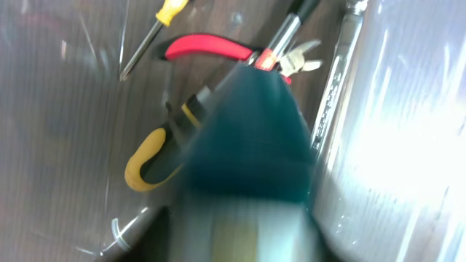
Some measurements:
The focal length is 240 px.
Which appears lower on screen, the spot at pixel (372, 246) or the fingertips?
The spot at pixel (372, 246)

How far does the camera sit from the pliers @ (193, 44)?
About 15.1 cm

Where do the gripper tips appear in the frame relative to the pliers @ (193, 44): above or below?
Below

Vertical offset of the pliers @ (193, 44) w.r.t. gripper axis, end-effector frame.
Up: 5.6 cm

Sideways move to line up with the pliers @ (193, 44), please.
Left: 2.6 cm

